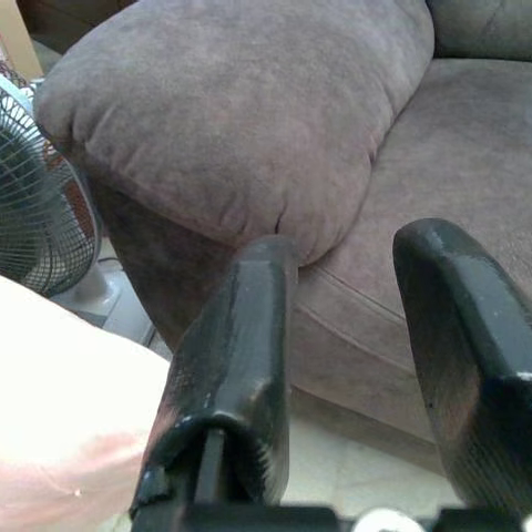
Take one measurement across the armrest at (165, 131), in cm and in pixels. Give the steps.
Real size ≈ 29.6 cm
Endpoints: (44, 131), (386, 131)
Size in pixels = 386 - 44 = 342 px
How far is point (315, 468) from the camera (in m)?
0.67
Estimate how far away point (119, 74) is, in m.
0.31
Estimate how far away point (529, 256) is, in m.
0.36
